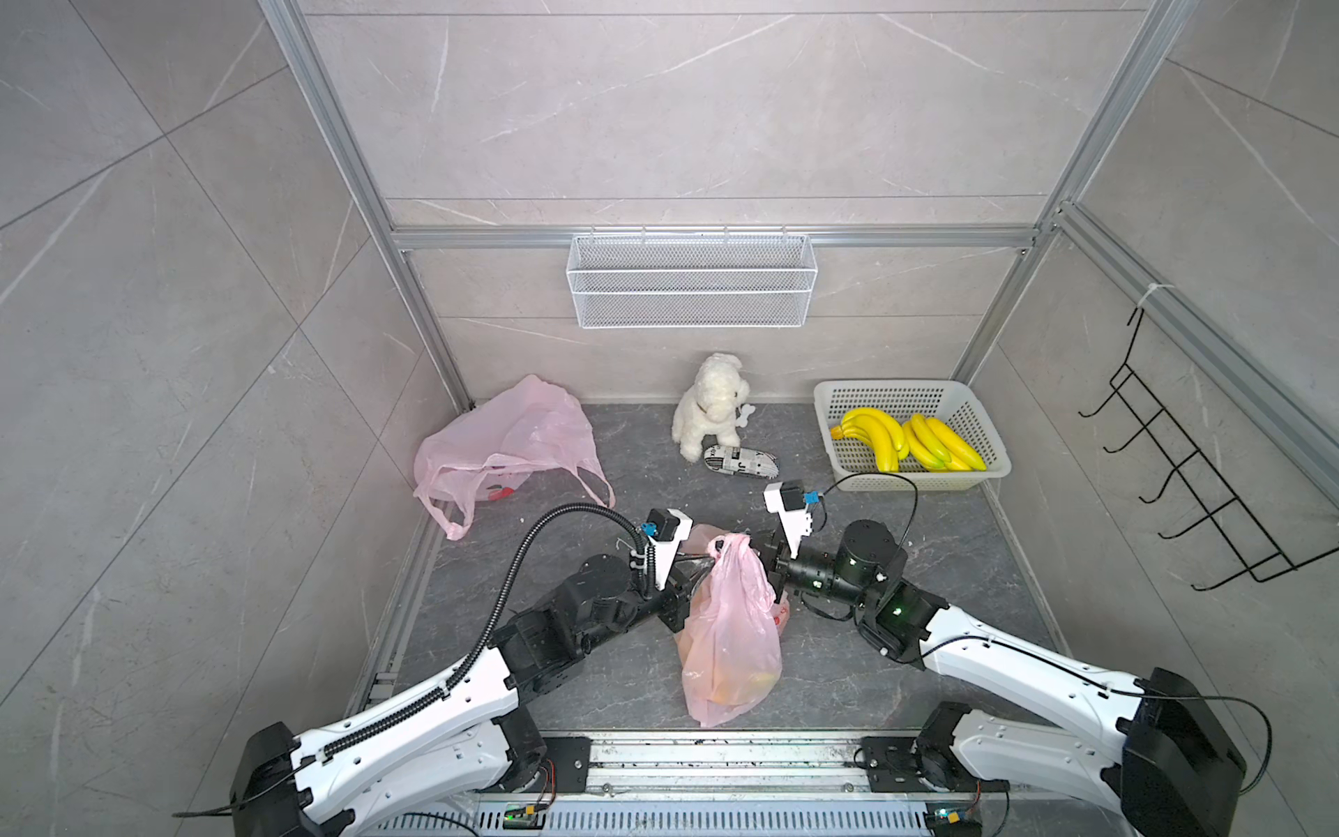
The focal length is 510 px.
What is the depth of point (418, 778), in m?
0.539
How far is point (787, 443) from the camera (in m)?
1.153
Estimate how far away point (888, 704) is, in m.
0.807
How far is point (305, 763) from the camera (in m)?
0.421
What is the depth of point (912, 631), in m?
0.567
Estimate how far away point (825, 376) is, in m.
1.181
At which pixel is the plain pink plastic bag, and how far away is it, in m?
(486, 448), 1.025 m
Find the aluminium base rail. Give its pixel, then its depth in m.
(570, 779), 0.740 m
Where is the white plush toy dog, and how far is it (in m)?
(710, 406), 0.994 m
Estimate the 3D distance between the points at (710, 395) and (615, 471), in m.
0.277
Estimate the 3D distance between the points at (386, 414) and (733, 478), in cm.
69.3
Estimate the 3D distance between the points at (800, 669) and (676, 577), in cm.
37.2
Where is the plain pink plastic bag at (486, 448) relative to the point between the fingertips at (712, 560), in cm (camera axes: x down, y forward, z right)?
-15.2, 32.9, -43.6
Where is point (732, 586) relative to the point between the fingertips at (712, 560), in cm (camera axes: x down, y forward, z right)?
2.7, -3.4, 2.4
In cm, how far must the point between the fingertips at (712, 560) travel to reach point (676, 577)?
9.2
